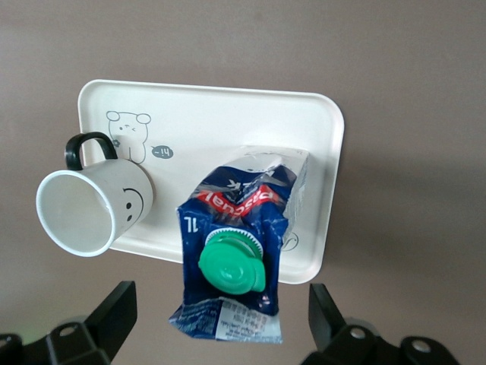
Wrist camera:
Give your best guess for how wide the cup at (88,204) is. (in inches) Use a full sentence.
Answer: From the image, the width of the cup at (88,204) is estimated at 4.5 inches.
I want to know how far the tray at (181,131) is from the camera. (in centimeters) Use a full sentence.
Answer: Looking through the camera, the tray at (181,131) is about 34.0 centimeters away.
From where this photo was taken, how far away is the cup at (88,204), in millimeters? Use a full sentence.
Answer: The distance between the lens and the cup at (88,204) is 342 millimeters.
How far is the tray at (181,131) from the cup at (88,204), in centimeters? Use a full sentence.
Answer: The cup at (88,204) lies at a distance from the tray at (181,131) of about 13.9 centimeters.
